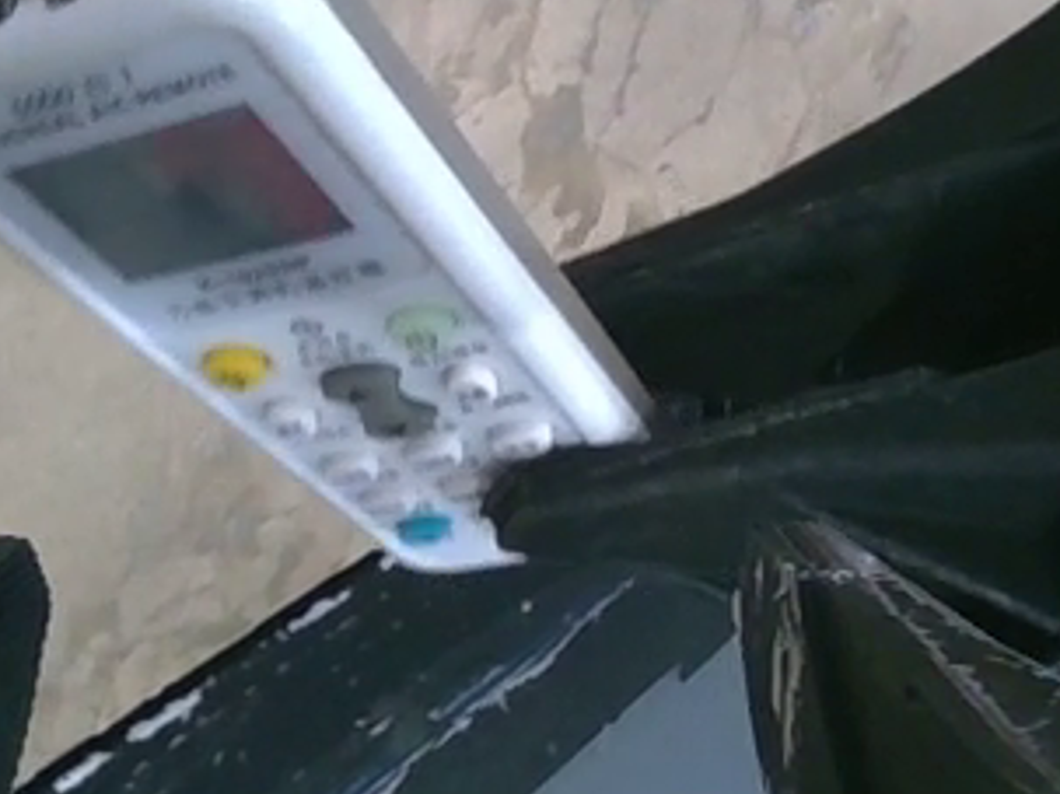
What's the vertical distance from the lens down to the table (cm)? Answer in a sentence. The lens's height over the table is 22.1cm.
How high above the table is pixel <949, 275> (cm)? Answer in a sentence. Relative to the table, the height of pixel <949, 275> is 14.1cm.
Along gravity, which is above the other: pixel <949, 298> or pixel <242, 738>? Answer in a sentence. The one that's higher is pixel <949, 298>.
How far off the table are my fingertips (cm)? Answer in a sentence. The tool tip's height over the table is 13.4cm.
